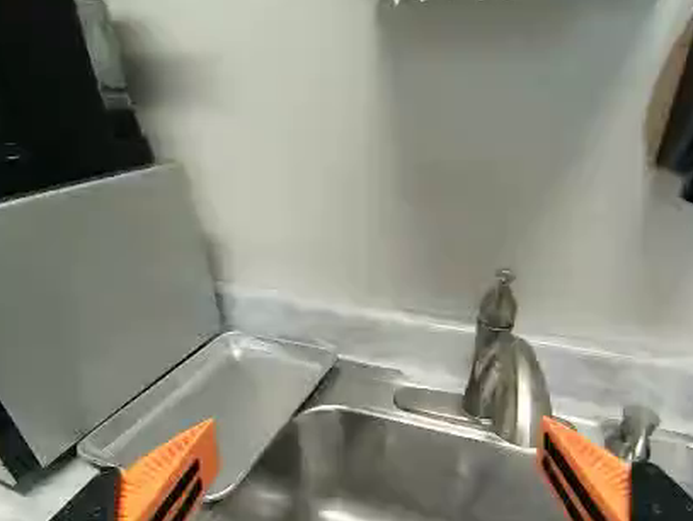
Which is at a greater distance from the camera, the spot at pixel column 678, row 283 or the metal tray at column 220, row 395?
The metal tray at column 220, row 395.
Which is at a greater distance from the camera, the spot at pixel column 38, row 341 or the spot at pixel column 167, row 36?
The spot at pixel column 167, row 36.
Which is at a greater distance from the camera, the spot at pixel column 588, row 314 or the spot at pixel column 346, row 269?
The spot at pixel column 346, row 269.
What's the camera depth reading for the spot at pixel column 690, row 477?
About 0.414m.
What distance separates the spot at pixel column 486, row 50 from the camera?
About 0.498m.
